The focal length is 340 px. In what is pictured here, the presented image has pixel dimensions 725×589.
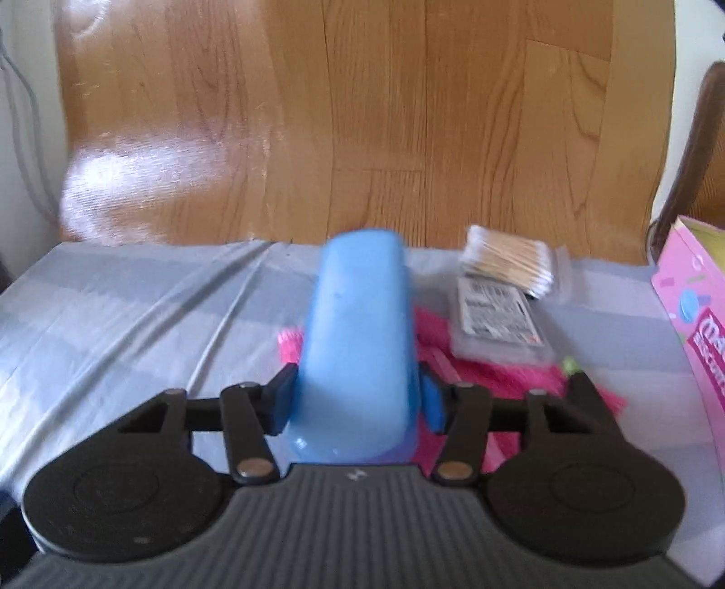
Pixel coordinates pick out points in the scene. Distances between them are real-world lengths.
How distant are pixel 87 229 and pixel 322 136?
331 millimetres

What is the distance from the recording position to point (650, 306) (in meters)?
0.206

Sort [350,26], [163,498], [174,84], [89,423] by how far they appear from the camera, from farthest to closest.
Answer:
[174,84] → [350,26] → [89,423] → [163,498]

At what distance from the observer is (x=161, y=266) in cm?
24.2

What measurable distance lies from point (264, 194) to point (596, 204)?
33.2 cm

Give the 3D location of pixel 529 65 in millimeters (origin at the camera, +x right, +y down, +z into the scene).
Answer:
(142, -194, 205)

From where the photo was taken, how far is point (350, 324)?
13.3cm

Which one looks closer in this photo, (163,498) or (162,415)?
(163,498)

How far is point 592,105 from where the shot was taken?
8.30 inches

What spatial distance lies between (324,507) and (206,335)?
164 millimetres

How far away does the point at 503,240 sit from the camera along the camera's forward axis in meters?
0.238

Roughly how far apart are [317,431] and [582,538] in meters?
0.086

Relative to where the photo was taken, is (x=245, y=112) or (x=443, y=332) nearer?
(x=443, y=332)

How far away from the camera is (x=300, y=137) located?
28.0cm

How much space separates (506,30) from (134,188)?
0.409m

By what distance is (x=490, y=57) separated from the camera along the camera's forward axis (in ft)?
0.687

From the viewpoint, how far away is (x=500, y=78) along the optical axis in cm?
22.0

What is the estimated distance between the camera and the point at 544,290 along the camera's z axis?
204 millimetres

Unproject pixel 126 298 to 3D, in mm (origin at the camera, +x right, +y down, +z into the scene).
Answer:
(-178, 1, 212)

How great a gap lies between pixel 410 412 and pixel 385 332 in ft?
0.111

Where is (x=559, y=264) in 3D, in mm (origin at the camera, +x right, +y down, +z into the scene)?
(149, -24, 220)

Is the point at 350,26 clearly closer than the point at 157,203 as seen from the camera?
Yes

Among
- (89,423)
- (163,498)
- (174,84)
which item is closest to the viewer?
(163,498)
